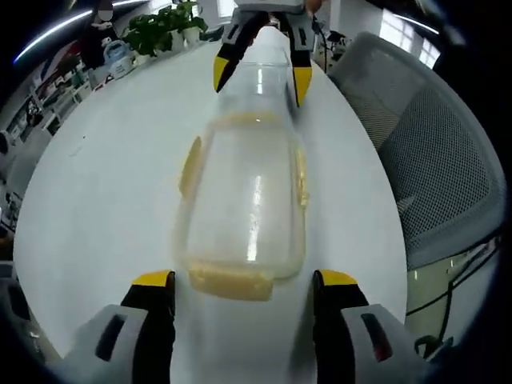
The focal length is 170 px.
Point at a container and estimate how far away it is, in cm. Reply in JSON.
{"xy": [238, 240], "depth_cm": 13.5}
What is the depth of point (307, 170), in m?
0.166
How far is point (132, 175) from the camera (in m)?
0.174
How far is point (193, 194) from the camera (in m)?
0.154
